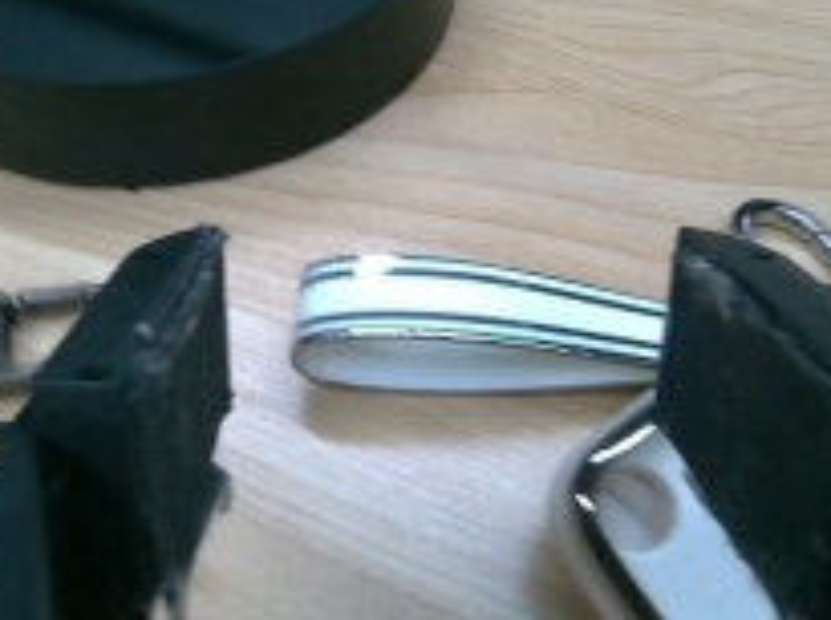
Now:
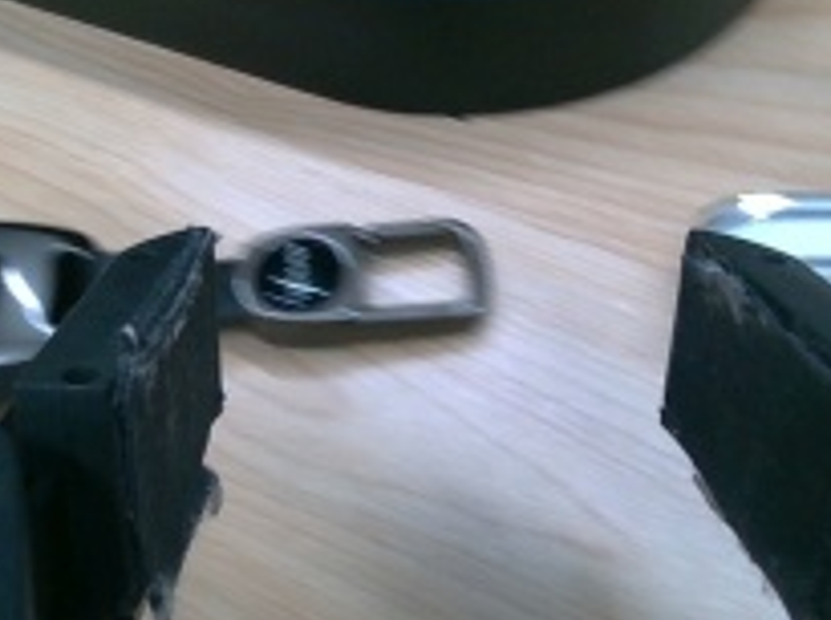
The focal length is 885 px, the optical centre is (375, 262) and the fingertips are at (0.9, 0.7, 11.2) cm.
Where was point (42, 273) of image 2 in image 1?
out of view
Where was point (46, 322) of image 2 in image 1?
out of view
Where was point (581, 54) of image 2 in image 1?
[249, 129]
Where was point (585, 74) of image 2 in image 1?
[252, 148]
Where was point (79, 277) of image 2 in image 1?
out of view
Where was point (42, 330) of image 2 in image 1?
out of view
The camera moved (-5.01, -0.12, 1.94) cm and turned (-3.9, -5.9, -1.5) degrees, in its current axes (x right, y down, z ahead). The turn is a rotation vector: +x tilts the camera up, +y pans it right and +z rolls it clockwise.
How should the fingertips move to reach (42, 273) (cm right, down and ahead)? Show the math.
Same point in image 1: out of view, so can't triangulate
Depth ≈ 14.7 cm
Right of the camera = (x − centre x) × depth / focal length = (42 − 375) × 14.7 / 885 = -5.5 cm
Down from the camera = (y − centre y) × depth / focal length = (273 − 262) × 14.7 / 885 = 0.2 cm
Offset = (right, down, depth) − fingertips = (-5.5, 0.2, 14.7) − (0.9, 0.7, 11.2) = (-6.4, -0.5, 3.5) cm
Is that point where the fingertips would close? no
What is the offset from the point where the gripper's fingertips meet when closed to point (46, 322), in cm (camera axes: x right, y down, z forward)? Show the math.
Same point in image 1: out of view, so can't triangulate
Depth ≈ 14.4 cm
Right of the camera = (x − centre x) × depth / focal length = (46 − 375) × 14.4 / 885 = -5.4 cm
Down from the camera = (y − centre y) × depth / focal length = (322 − 262) × 14.4 / 885 = 1.0 cm
Offset = (right, down, depth) − fingertips = (-5.4, 1.0, 14.4) − (0.9, 0.7, 11.2) = (-6.3, 0.3, 3.2) cm
Is that point where the fingertips would close? no
